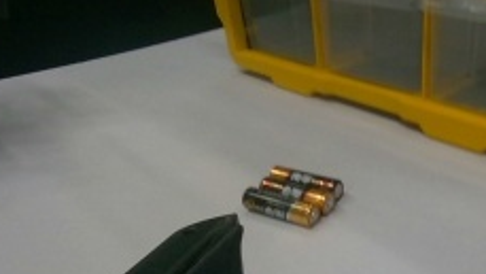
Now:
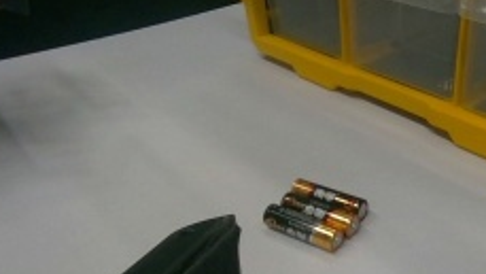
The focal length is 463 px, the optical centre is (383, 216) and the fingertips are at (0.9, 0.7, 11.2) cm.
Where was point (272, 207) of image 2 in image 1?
[251, 189]
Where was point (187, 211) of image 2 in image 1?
[172, 202]
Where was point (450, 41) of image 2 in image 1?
[416, 38]
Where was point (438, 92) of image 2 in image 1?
[408, 89]
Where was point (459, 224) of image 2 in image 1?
[432, 200]
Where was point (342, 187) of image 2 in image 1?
[317, 171]
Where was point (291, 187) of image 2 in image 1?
[269, 173]
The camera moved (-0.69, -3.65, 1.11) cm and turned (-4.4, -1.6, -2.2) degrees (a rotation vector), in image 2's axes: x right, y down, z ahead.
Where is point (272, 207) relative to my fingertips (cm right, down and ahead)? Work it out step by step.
Same point in image 1: (251, 189)
Lens distortion: small
Corrected for the turn = (251, 189) rotated by (4.4, 1.6, 2.2) degrees = (266, 149)
Disparity in y = 149 - 207 = -58 px
Pixels from centre = 149 - 216 = -67 px
Depth = (focal length * move down - pixels from centre * move ahead) / disparity = (463 * (-3.65) - (-67) * 1.11) / (-58) = (-1689.95 - (-74.37)) / (-58) = -1615.58 / (-58) = 27.9 cm
Right of the camera = (x - centre x) * depth / focal length = (272 - 383) * 27.9 / 463 = -6.7 cm
Down from the camera = (y - centre y) * depth / focal length = (207 - 216) * 27.9 / 463 = -0.5 cm
From the fingertips = (right, down, depth) - fingertips = (-6.7, -0.5, 27.9) - (0.9, 0.7, 11.2) = (-7.6, -1.2, 16.7) cm
Between the fingers? no
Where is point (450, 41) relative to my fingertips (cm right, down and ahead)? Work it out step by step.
Same point in image 1: (416, 38)
Lens distortion: small
Corrected for the turn = (416, 38) rotated by (4.4, 1.6, 2.2) degrees = (438, -3)
Disparity in y = -3 - 41 = -44 px
Pixels from centre = -3 - 216 = -219 px
Depth = (focal length * move down - pixels from centre * move ahead) / disparity = (463 * (-3.65) - (-219) * 1.11) / (-44) = (-1689.95 - (-243.09)) / (-44) = -1446.86 / (-44) = 32.9 cm
Right of the camera = (x - centre x) * depth / focal length = (450 - 383) * 32.9 / 463 = 4.8 cm
Down from the camera = (y - centre y) * depth / focal length = (41 - 216) * 32.9 / 463 = -12.4 cm
From the fingertips = (right, down, depth) - fingertips = (4.8, -12.4, 32.9) - (0.9, 0.7, 11.2) = (3.9, -13.1, 21.7) cm
Between the fingers? no
